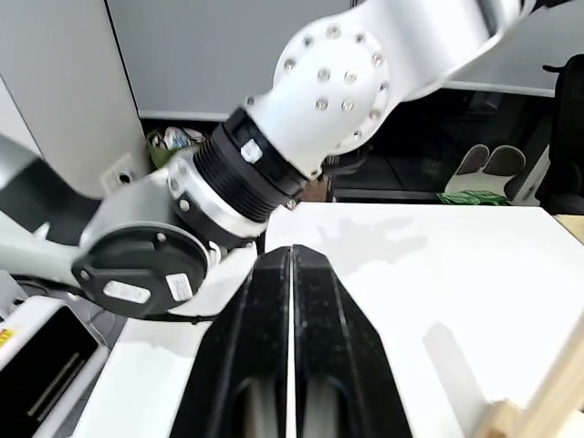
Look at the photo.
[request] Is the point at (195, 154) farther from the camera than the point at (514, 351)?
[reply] No
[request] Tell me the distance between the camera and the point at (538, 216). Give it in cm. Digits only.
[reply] 52.9
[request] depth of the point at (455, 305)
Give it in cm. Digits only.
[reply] 36.8
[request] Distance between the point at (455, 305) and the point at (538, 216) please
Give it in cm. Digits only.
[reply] 32.9
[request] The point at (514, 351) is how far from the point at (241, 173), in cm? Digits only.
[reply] 37.0
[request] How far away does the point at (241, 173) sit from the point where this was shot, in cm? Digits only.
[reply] 16.6
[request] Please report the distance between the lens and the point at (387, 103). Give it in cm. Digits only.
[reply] 15.8
